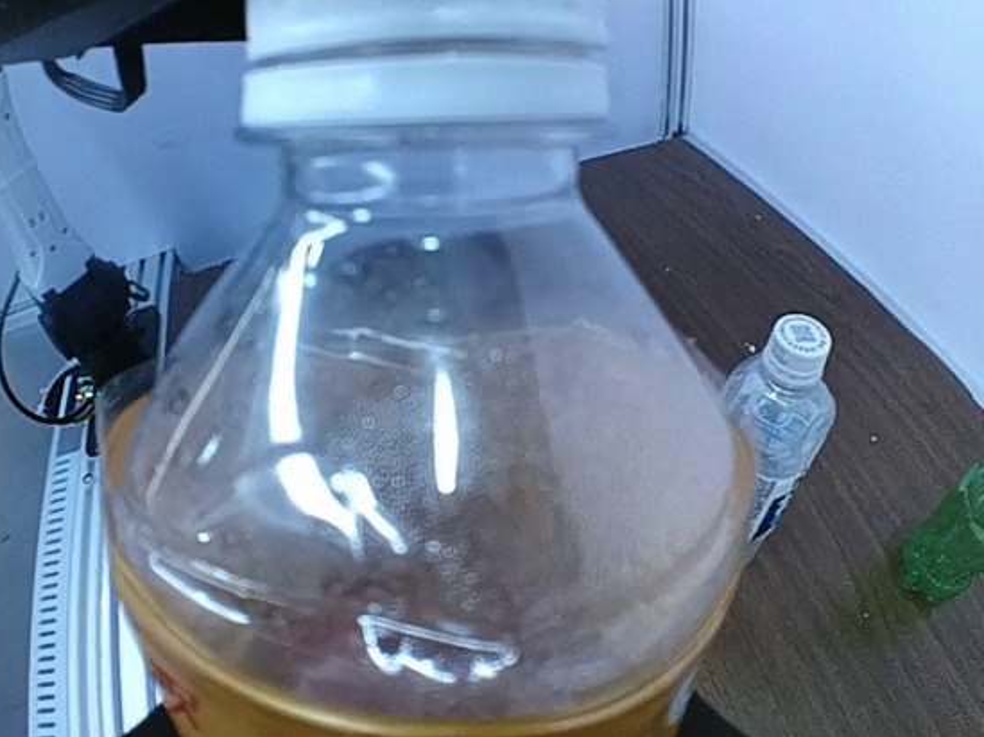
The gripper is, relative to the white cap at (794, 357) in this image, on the left.
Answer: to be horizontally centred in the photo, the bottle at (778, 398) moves left.
